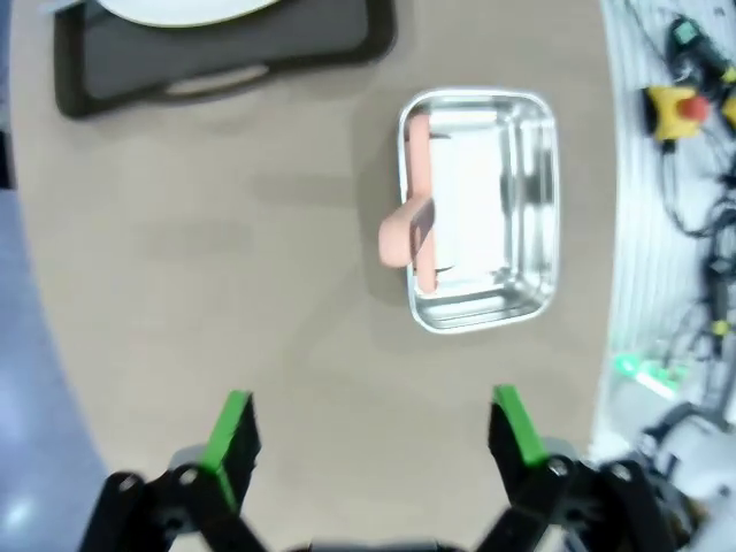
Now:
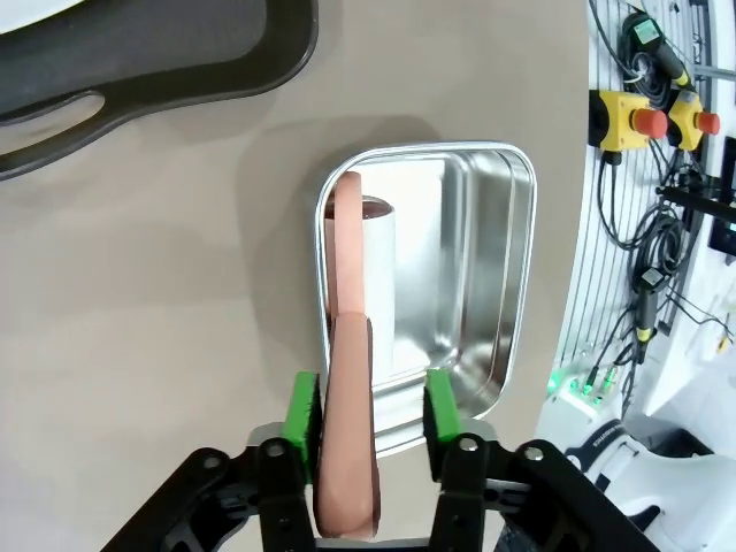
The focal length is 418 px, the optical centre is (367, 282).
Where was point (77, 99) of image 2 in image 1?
[249, 67]
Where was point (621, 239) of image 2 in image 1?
[686, 229]
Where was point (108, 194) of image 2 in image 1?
[267, 128]
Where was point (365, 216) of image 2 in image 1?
[434, 138]
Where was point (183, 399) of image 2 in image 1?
[301, 284]
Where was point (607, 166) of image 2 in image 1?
[665, 156]
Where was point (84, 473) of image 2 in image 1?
[207, 348]
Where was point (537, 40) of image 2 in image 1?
[562, 34]
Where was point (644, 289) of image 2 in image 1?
[713, 278]
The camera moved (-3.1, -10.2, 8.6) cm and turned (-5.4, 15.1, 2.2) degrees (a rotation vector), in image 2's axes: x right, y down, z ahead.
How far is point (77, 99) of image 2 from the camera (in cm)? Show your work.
Same point in image 1: (249, 67)
Lens distortion: too large to triangulate
Depth ≈ 15.6 cm
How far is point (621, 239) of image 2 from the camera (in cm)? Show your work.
Same point in image 1: (686, 229)
Lens distortion: too large to triangulate
Depth ≈ 60.4 cm
